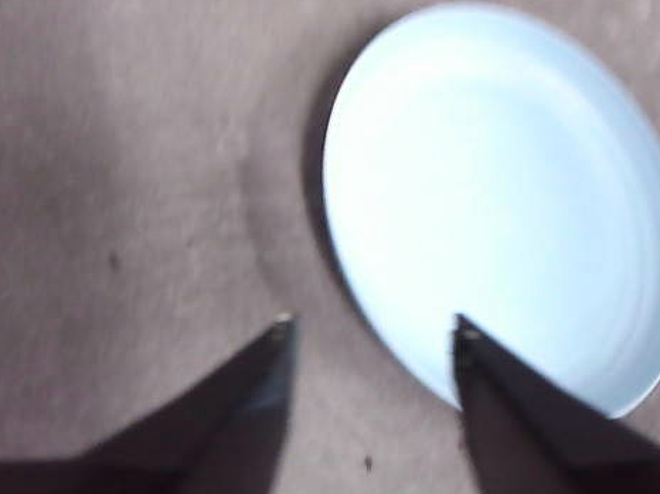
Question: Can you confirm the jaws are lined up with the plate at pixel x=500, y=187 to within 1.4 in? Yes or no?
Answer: No.

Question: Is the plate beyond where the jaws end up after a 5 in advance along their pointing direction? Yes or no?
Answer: Yes.

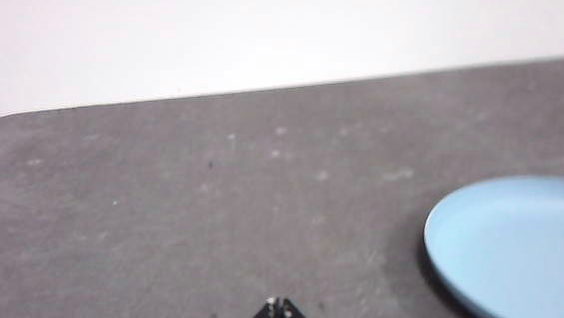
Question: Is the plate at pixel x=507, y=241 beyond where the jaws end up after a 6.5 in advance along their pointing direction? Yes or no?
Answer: Yes.

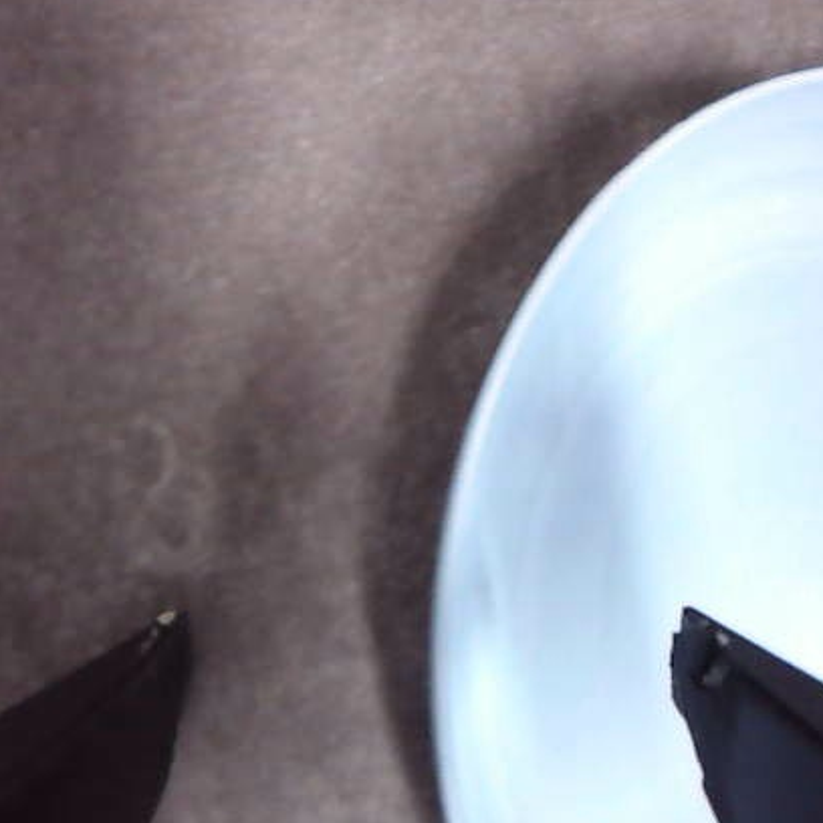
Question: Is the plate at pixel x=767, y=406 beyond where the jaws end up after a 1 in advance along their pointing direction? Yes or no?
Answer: Yes.

